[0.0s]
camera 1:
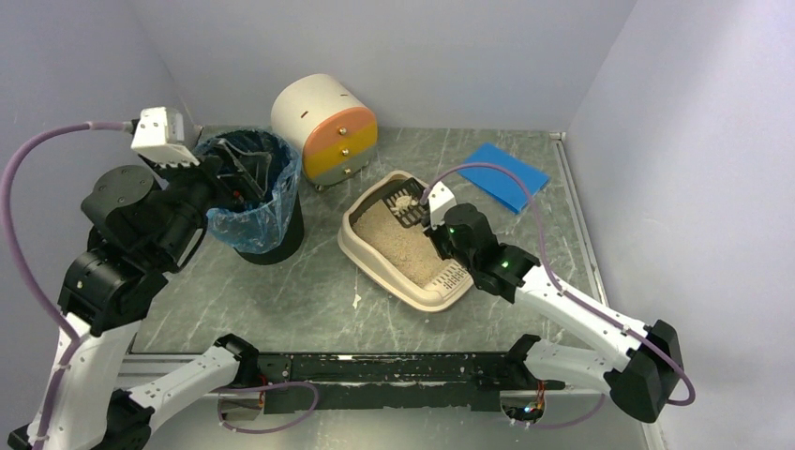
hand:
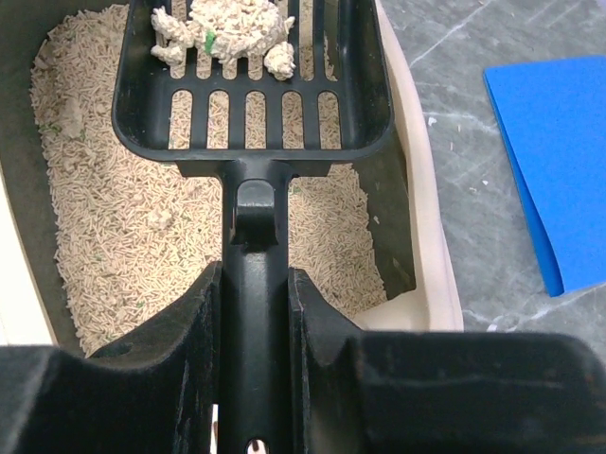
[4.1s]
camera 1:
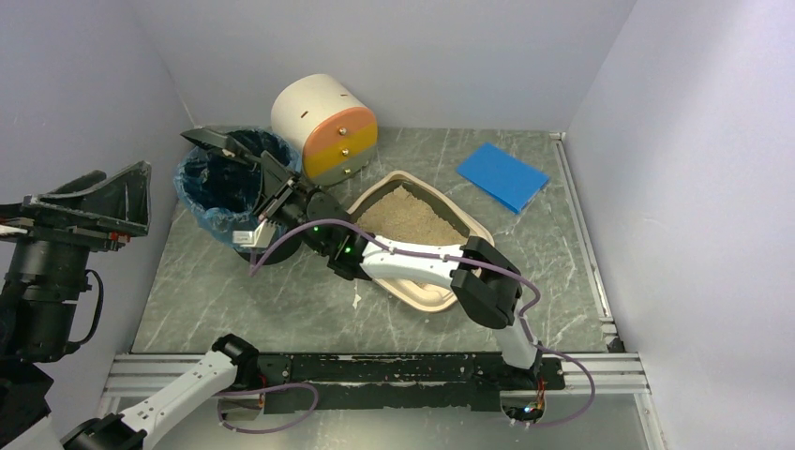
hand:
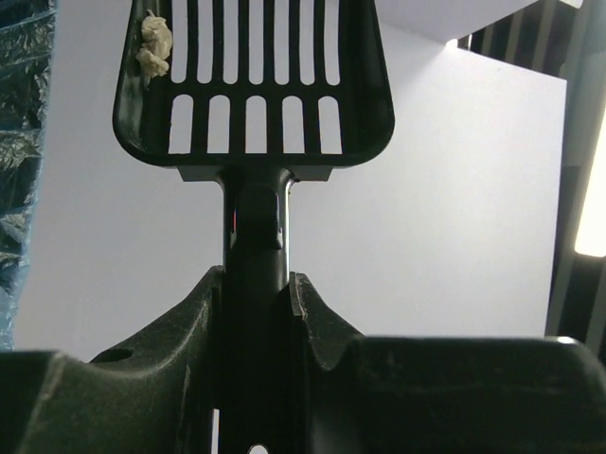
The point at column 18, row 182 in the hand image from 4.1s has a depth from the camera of 20.7 cm.
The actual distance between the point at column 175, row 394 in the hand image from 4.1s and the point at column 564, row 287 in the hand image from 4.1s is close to 252.4 cm.
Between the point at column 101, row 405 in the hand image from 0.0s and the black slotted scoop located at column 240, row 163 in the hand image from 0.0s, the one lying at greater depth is the black slotted scoop located at column 240, row 163 in the hand image from 0.0s.
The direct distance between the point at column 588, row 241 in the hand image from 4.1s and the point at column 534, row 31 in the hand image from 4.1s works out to 143.2 cm.
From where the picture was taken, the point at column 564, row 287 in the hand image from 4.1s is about 217.7 cm away.
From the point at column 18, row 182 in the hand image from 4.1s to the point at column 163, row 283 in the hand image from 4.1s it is 36.5 cm.
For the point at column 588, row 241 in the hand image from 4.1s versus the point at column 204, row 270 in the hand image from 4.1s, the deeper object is the point at column 588, row 241 in the hand image from 4.1s.
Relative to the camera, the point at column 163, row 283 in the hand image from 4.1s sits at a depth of 55.5 cm.
